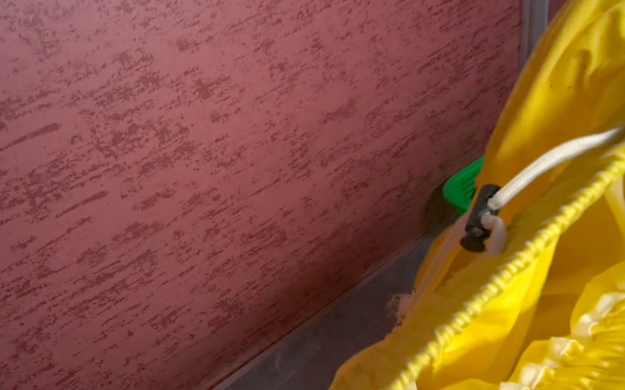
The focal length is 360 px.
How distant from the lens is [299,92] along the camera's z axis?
1.841ft

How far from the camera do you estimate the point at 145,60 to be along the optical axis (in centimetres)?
45.2

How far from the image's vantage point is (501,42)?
2.460 feet

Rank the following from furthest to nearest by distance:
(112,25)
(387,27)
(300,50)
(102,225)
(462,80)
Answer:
(462,80) → (387,27) → (300,50) → (102,225) → (112,25)

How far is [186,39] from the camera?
18.41 inches

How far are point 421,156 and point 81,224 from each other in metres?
0.587

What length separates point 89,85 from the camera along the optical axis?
0.432 meters

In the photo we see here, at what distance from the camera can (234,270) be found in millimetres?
598

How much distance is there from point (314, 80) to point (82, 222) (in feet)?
1.216

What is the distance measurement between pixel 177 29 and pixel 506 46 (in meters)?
0.631

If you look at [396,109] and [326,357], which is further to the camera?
[396,109]

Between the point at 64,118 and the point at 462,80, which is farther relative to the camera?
the point at 462,80

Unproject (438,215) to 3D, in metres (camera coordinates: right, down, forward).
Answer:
(0.283, 0.047, 0.812)

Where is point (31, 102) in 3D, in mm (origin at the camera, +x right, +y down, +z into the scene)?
(-307, -92, 411)

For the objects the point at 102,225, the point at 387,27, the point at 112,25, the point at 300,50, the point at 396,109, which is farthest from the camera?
the point at 396,109

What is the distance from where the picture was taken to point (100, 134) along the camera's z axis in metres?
0.450

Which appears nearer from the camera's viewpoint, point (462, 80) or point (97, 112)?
point (97, 112)

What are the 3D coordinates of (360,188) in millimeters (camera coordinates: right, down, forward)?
(90, -8, 679)

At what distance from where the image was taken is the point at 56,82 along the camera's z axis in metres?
0.416

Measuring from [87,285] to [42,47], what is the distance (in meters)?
0.277

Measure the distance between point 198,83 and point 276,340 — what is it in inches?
18.22

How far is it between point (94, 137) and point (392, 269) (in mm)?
557

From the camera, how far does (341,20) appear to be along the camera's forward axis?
561mm
